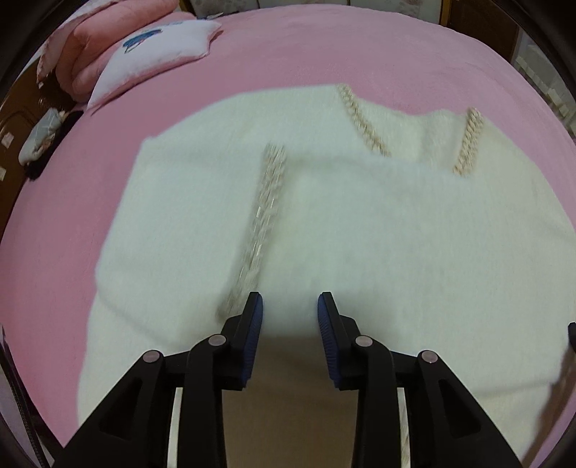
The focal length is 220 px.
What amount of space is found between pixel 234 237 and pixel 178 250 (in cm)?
4.7

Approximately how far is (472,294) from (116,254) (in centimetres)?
29.4

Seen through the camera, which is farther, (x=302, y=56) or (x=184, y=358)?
(x=302, y=56)

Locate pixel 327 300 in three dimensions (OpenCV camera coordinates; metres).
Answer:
(0.020, 0.028, 0.109)

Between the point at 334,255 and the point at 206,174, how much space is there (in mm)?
123

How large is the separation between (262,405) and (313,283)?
0.08 m

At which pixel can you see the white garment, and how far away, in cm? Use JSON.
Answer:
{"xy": [378, 234], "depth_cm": 13.2}

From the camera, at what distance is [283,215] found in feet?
0.48

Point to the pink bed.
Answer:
(324,54)

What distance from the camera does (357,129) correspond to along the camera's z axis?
0.17m

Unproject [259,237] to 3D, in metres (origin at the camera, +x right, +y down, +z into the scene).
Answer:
(-0.018, -0.005, 0.143)

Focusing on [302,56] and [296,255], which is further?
[302,56]

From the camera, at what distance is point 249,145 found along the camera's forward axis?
0.17 metres

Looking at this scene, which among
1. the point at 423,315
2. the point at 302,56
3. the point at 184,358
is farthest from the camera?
the point at 302,56

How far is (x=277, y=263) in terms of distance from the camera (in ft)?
0.45

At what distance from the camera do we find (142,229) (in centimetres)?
16.6

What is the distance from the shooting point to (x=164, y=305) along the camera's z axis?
140 mm

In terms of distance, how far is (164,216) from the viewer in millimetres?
165

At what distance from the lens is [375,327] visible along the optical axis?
11.6cm
